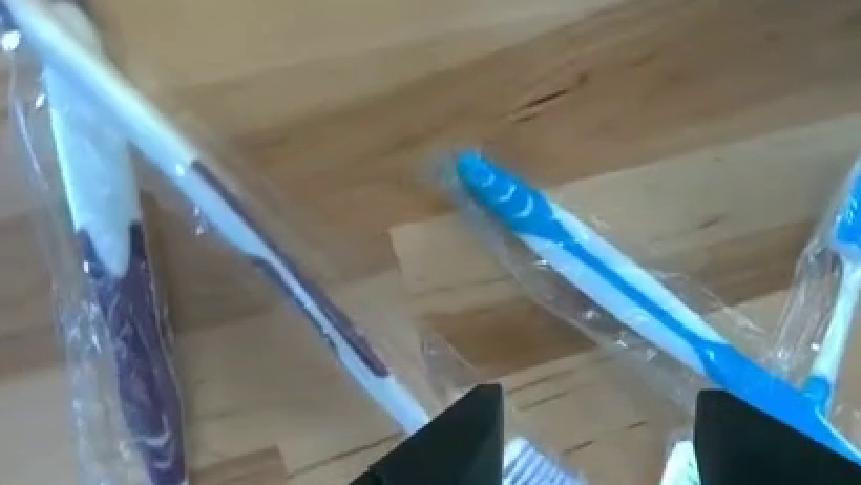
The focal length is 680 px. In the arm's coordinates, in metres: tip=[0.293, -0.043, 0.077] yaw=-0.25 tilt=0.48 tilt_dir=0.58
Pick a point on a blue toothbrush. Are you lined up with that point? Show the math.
Blue toothbrush: pixel (635, 309)
Where the gripper would land: (487, 378)
Error right in the picture ≈ 0.039 m
Error up in the picture ≈ 0.017 m
Picture right, in the arm's axes = (cos(yaw), sin(yaw)) = (cos(-0.25), sin(-0.25)) = (0.969, -0.247)
Picture up, in the arm's axes = (-sin(yaw), cos(yaw)) = (0.247, 0.969)
Move = error right * picture right + error up * picture up = 0.039 * (0.969, -0.247) + 0.017 * (0.247, 0.969) = (0.042, 0.007) m
Target = tip + move = (0.293, -0.043) + (0.042, 0.007) = (0.335, -0.036) m
Distance to move = sqrt(0.042^2 + 0.007^2) = 0.043 m
Lined up (within 0.02 m)? 0.043 >= 0.02, so no
